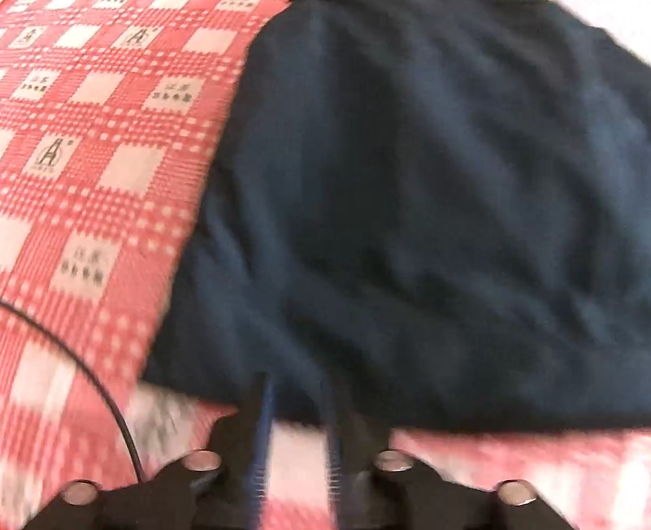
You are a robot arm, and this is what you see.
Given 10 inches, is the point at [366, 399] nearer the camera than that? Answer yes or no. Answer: yes
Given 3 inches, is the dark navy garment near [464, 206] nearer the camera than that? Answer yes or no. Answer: no
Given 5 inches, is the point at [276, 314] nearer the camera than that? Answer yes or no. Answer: no
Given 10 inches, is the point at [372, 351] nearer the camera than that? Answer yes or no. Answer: yes
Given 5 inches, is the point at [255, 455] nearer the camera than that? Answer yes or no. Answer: yes
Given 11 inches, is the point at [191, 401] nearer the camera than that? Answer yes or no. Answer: yes
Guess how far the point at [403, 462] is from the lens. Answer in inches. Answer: 2.6 inches
